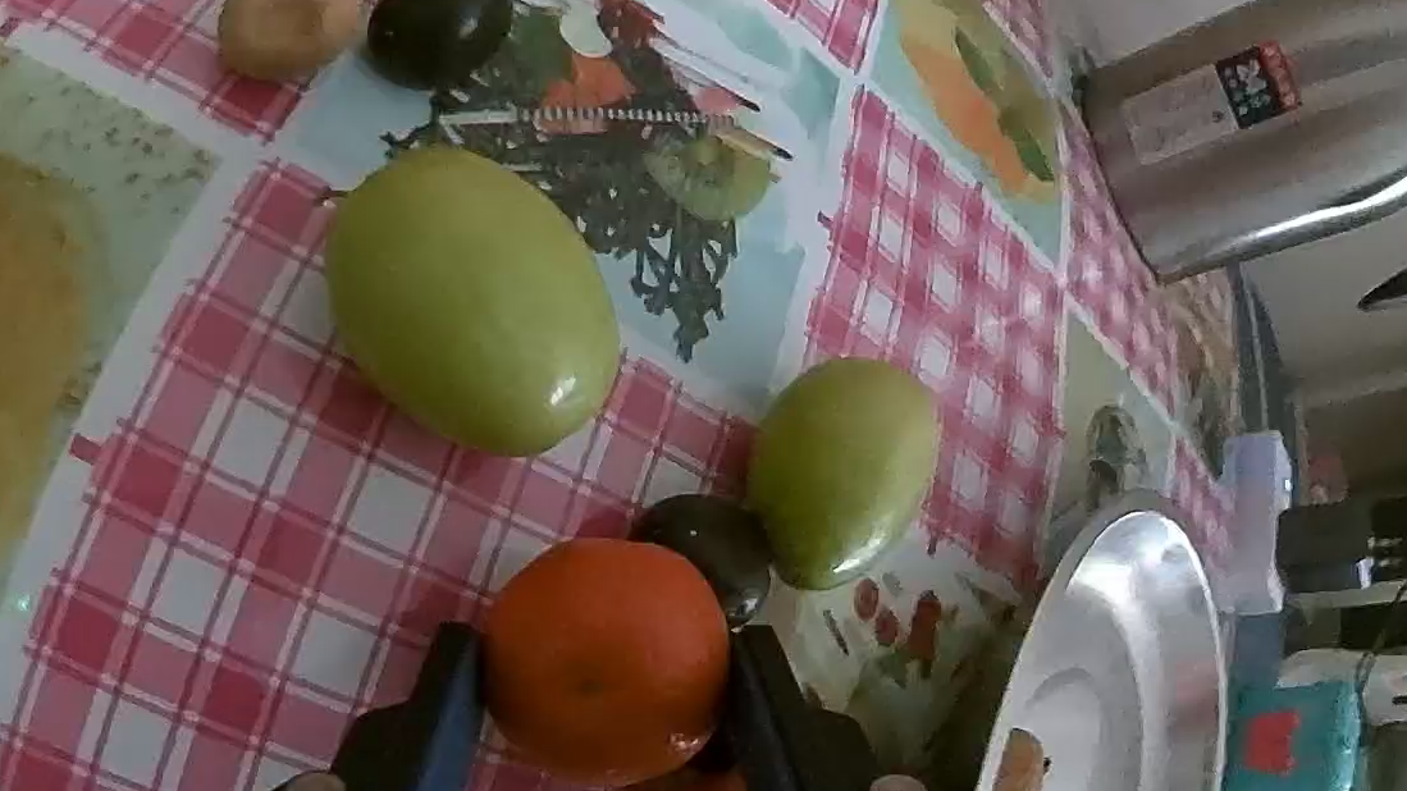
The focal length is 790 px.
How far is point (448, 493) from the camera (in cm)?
13.8
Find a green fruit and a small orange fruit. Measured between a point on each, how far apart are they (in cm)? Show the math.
Green fruit: at (471, 306), depth: about 11.0 cm
Small orange fruit: at (607, 641), depth: about 10.8 cm
Gap in the image plane: about 5.1 cm
Depth gap = 11.0 - 10.8 = 0.2 cm
Total distance = sqrt(gap in the image plane^2 + depth gap^2) = sqrt(5.1^2 + 0.2^2) = 5.1 cm
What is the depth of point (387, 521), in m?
0.131
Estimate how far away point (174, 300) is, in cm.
11.7
